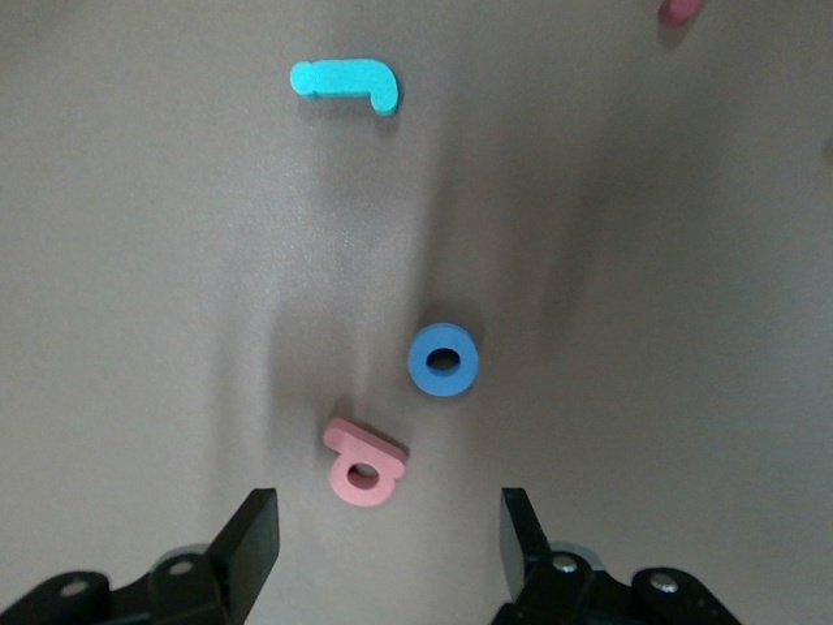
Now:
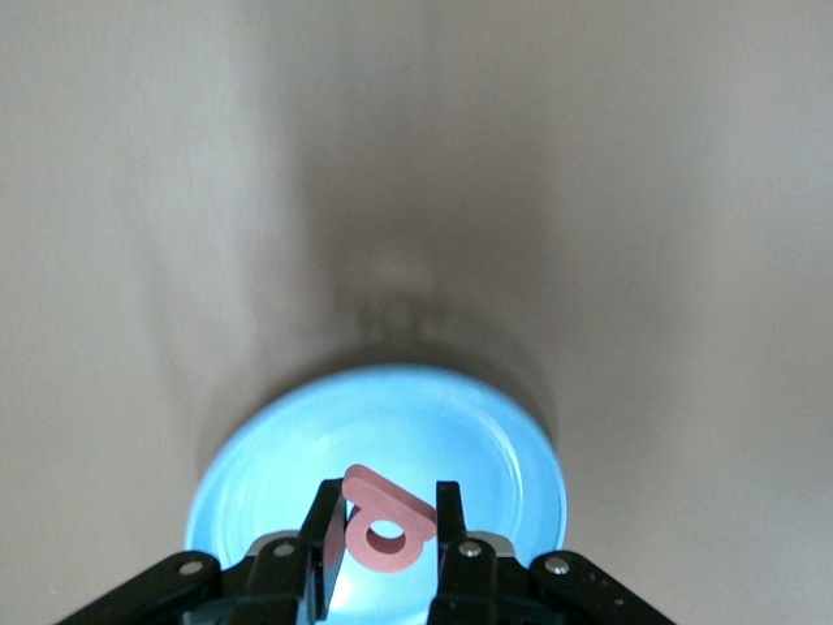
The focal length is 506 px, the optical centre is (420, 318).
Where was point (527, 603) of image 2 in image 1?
on the gripper
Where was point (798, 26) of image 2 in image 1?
out of view
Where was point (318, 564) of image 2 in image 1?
on the gripper
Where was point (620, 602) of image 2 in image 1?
on the gripper
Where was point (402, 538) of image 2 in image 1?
moved
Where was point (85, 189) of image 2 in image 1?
out of view
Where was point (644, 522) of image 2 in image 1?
out of view
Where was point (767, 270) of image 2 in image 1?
out of view
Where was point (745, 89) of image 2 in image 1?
out of view
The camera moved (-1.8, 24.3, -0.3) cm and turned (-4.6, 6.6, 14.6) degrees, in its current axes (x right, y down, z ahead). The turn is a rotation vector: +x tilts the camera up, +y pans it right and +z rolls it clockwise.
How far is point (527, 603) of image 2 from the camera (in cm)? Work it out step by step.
Same point in image 1: it moves with the camera, so can't triangulate
Depth by eye ~ 10.5 cm
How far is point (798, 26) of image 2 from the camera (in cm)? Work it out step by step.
Same point in image 1: out of view, so can't triangulate
Depth by eye ~ 24.5 cm
